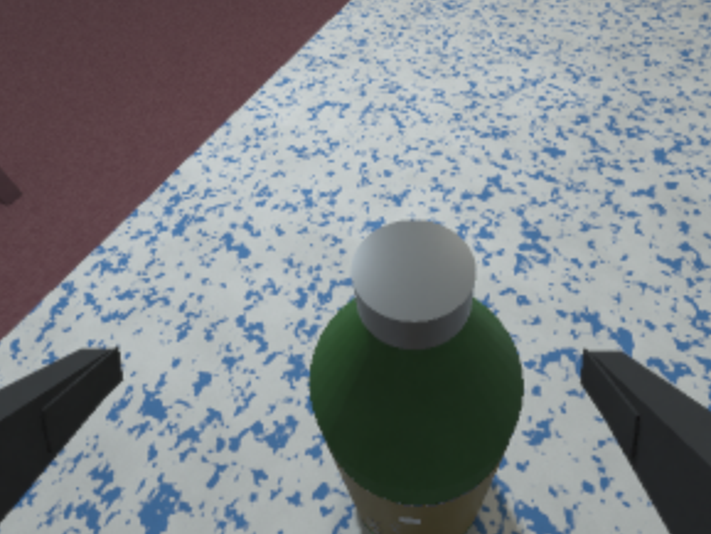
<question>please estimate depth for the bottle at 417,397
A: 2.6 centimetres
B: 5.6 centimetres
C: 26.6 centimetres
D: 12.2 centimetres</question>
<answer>D</answer>
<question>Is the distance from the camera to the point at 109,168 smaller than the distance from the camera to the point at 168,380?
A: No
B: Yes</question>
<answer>A</answer>
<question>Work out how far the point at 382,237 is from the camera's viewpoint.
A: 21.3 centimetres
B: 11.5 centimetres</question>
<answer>B</answer>
